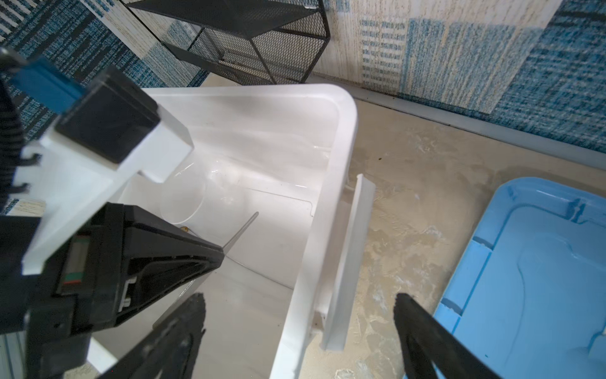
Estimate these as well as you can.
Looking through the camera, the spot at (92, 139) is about 0.091 m away.
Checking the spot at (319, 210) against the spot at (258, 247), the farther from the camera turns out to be the spot at (258, 247).
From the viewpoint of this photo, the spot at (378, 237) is 0.281 m away.
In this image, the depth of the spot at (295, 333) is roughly 0.116 m.
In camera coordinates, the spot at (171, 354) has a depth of 0.072 m.
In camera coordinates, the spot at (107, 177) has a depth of 0.099 m.
